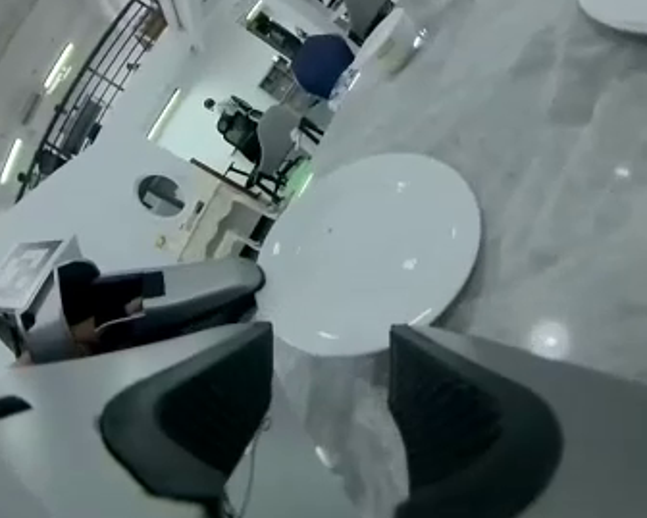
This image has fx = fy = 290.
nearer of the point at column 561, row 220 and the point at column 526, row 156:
The point at column 561, row 220
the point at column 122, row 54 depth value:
10 feet
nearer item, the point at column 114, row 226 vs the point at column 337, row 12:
The point at column 337, row 12
